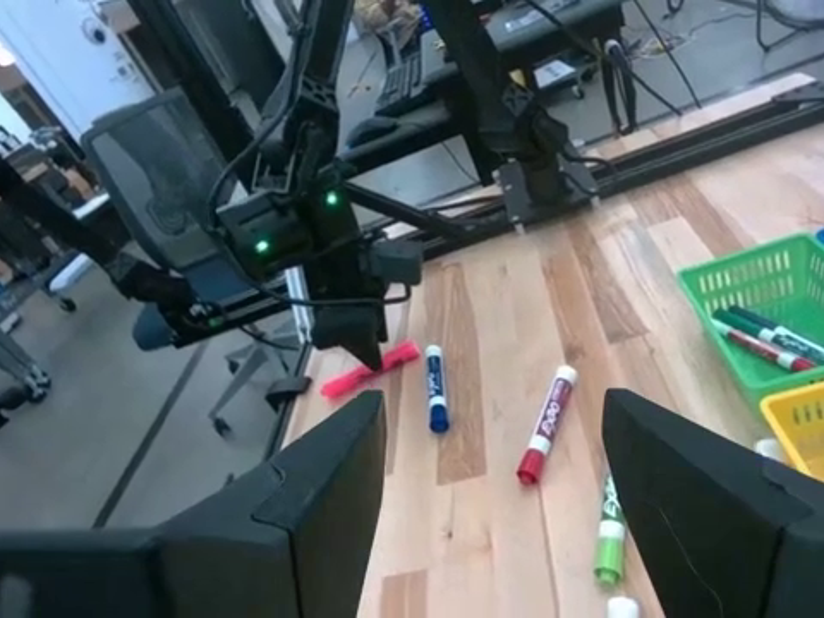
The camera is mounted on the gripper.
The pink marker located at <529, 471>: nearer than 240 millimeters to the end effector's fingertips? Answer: no
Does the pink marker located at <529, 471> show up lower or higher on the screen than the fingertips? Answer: lower
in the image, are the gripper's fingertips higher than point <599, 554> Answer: yes
